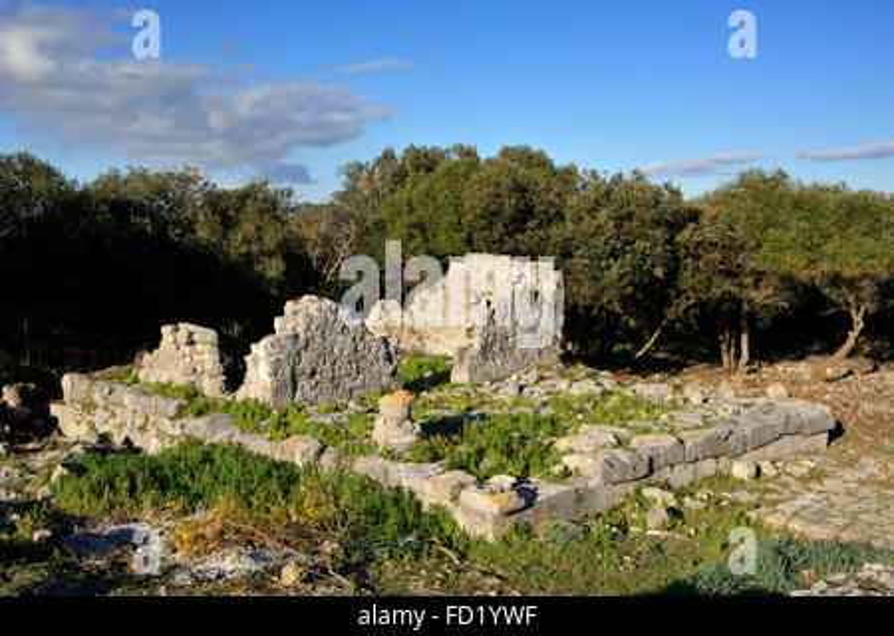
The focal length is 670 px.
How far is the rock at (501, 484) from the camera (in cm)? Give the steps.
Endpoints: (486, 483), (517, 483)
True span ~ 38.1 cm
Span in pixels = 517 - 486 = 31 px
Distance from the camera = focal length * true span / span in pixels = 670 * 38.1 / 31 = 823.5 cm
